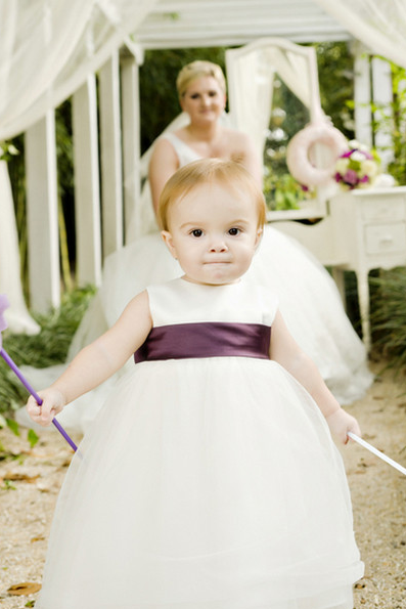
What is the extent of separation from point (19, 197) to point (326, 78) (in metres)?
4.69

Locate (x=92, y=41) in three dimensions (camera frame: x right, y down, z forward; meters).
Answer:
(-0.59, -1.41, 4.26)

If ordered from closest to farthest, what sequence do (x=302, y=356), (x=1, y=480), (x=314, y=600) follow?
1. (x=314, y=600)
2. (x=302, y=356)
3. (x=1, y=480)

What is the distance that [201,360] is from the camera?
5.47 feet

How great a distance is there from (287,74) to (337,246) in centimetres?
183

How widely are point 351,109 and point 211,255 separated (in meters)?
7.92

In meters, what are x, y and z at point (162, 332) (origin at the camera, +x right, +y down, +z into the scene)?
(-0.09, 0.06, 1.72)

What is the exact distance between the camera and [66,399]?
1.62 meters

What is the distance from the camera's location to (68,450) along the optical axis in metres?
3.65

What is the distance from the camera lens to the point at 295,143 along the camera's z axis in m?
6.52

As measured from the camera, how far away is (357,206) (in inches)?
206

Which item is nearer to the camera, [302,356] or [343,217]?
[302,356]

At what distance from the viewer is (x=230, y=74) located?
22.3ft

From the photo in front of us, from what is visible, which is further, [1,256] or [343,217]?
[343,217]

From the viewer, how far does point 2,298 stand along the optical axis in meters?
1.53

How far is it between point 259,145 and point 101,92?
1.91 m

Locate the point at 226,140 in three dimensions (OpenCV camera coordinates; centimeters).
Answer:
(13, -88, 425)

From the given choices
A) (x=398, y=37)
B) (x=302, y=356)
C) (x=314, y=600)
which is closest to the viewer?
(x=314, y=600)

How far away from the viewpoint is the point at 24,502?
299 cm

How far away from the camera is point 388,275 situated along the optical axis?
17.9 feet

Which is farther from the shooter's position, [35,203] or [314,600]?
[35,203]

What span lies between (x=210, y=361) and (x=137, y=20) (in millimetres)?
3173

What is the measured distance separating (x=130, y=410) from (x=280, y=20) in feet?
23.9
